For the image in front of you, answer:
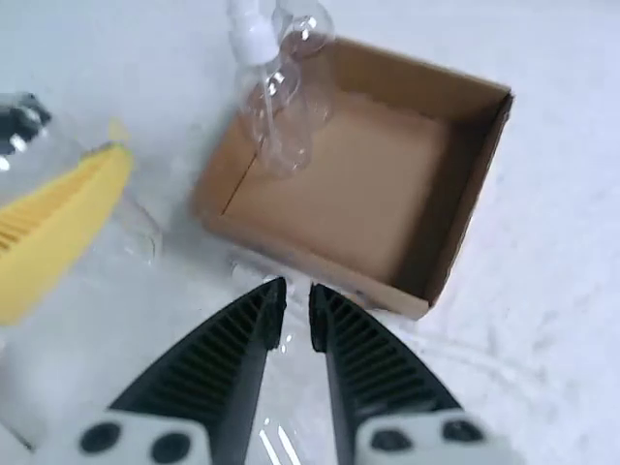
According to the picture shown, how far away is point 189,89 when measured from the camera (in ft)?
1.134

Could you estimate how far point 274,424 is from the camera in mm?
267

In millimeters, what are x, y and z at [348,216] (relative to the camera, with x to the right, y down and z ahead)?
(21, -11, 300)

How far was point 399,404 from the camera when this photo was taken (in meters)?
0.084

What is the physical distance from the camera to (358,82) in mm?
308

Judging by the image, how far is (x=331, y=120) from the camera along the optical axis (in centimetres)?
32.4

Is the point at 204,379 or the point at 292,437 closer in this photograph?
the point at 204,379

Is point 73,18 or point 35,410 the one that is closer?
point 35,410

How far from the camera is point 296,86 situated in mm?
241

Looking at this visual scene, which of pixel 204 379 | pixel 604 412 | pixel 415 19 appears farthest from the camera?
pixel 415 19

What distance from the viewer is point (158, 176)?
0.325m

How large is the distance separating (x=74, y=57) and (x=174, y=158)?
0.441 feet

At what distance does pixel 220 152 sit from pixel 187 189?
2.54 inches

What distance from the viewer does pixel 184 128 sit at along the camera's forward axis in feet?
1.101

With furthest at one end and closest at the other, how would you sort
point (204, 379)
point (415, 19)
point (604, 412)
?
point (415, 19)
point (604, 412)
point (204, 379)

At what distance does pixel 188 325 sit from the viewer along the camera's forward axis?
288 millimetres

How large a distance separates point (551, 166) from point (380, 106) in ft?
0.416

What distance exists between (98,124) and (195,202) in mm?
143

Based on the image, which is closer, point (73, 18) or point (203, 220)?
point (203, 220)

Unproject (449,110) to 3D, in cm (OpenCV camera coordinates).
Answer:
(8.8, -8.2, 29.5)

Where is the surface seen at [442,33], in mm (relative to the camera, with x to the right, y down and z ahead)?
(97, -157, 345)

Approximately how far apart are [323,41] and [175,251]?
169mm

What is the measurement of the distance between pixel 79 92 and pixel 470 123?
0.302m
